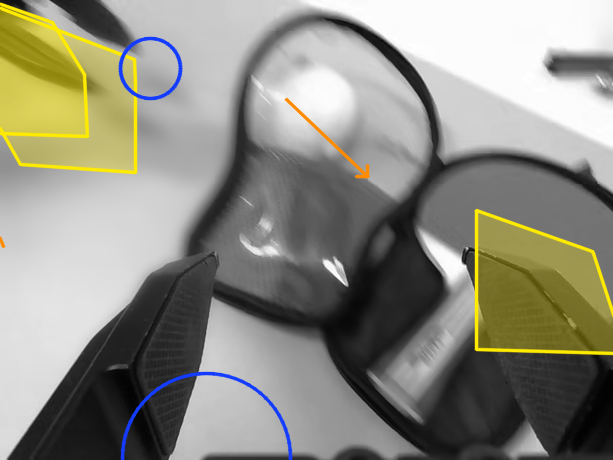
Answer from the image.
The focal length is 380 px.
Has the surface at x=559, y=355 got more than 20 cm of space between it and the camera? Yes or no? No.
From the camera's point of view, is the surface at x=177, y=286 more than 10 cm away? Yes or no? No.
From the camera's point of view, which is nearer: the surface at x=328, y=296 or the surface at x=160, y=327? surface at x=160, y=327
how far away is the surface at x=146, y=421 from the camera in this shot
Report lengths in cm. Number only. 6.3
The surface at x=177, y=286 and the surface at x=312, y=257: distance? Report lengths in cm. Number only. 17.8
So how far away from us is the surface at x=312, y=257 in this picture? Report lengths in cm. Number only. 25.2
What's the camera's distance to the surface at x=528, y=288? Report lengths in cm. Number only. 7.7
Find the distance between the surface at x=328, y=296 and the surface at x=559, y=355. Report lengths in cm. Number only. 17.3
